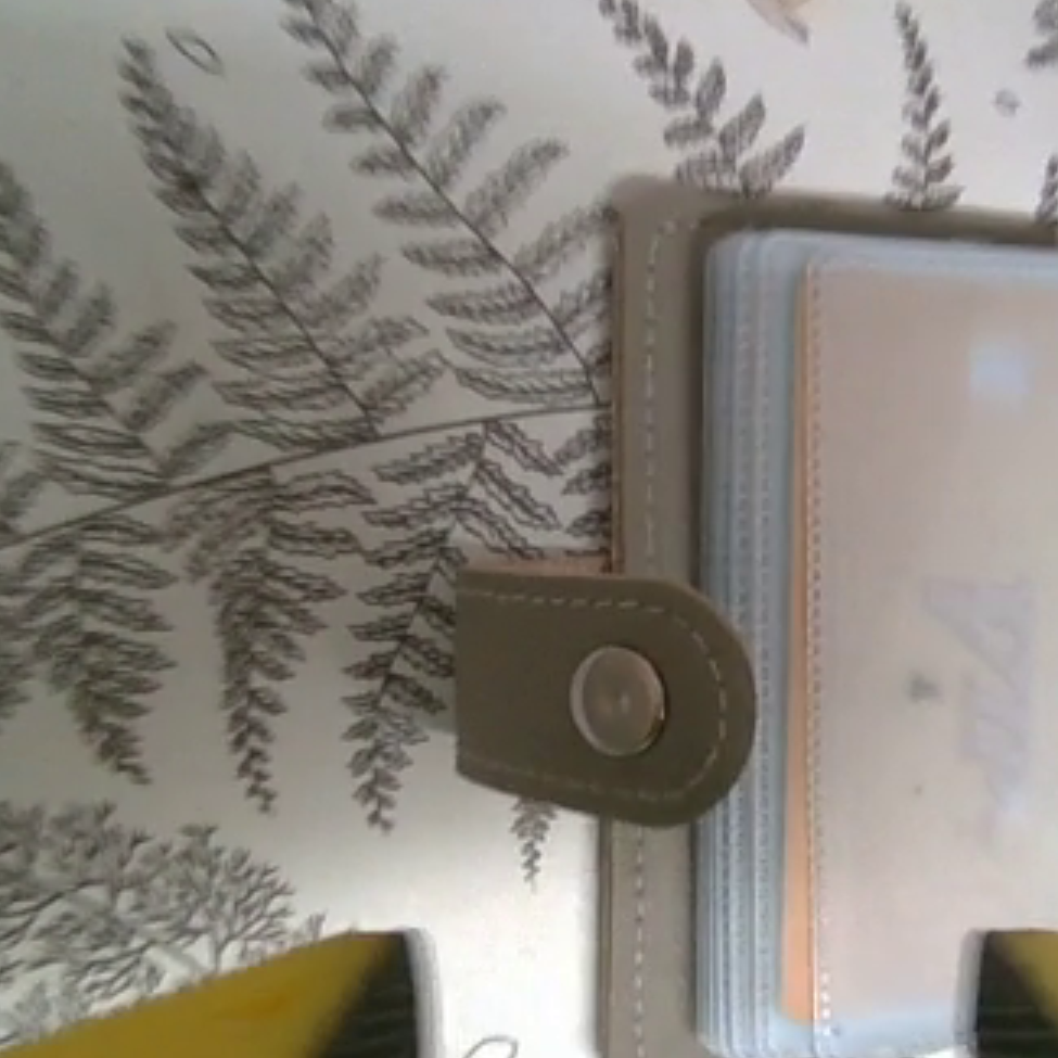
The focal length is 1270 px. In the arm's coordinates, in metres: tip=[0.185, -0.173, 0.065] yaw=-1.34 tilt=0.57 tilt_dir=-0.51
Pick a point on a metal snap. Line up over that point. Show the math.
Metal snap: at (616, 688)
Going straight down, the gripper lands at: (509, 819)
Offset right in the image ≈ 0.001 m
Offset up in the image ≈ 0.019 m
Image right, in the arm's axes = (cos(yaw), sin(yaw)) = (cos(-1.34), sin(-1.34)) = (0.229, -0.973)
Image up, in the arm's axes = (-sin(yaw), cos(yaw)) = (0.973, 0.229)
Move = offset right × image right + offset up × image up = 0.001 × (0.229, -0.973) + 0.019 × (0.973, 0.229) = (0.019, 0.003) m
Target = tip + move = (0.185, -0.173) + (0.019, 0.003) = (0.204, -0.170) m
Length of the move = √(0.019² + 0.003²) = 0.019 m
Lined up before the move (within 0.02 m)? 0.019 < 0.02, so yes
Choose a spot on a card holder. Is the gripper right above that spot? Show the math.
Card holder: at (509, 701)
Going straight down, the gripper lands at: (509, 819)
Offset right in the image ≈ -0.005 m
Offset up in the image ≈ 0.018 m
Image right, in the arm's axes = (cos(yaw), sin(yaw)) = (cos(-1.34), sin(-1.34)) = (0.229, -0.973)
Image up, in the arm's axes = (-sin(yaw), cos(yaw)) = (0.973, 0.229)
Move = offset right × image right + offset up × image up = -0.005 × (0.229, -0.973) + 0.018 × (0.973, 0.229) = (0.016, 0.009) m
Target = tip + move = (0.185, -0.173) + (0.016, 0.009) = (0.201, -0.164) m
Length of the move = √(0.016² + 0.009²) = 0.018 m
Lined up (within 0.02 m)? 0.018 < 0.02, so yes
